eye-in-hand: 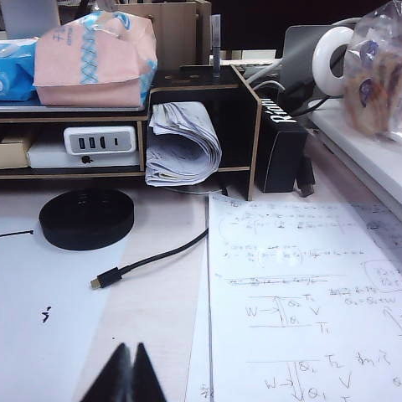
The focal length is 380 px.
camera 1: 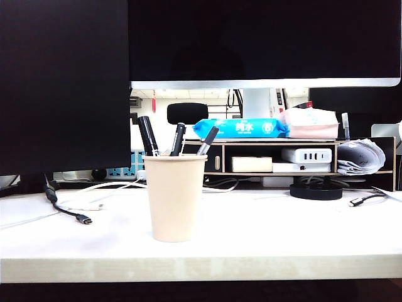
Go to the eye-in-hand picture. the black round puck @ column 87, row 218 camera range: 16.0 inches
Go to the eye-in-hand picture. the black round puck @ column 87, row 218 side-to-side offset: 3.3 inches to the left
